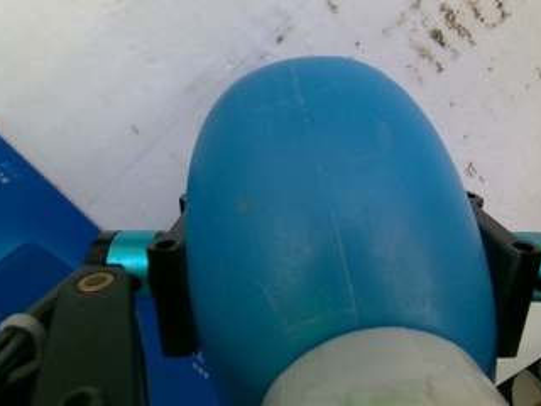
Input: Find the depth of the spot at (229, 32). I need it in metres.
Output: 0.195 m
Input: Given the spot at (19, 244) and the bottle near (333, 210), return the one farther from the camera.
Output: the spot at (19, 244)
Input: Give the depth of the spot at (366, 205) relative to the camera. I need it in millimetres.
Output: 68 mm
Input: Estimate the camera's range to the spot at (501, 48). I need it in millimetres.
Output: 198 mm
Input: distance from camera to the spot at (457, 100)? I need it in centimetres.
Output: 20.6 cm
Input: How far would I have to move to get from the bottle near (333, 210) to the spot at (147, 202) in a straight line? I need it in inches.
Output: 6.9 in
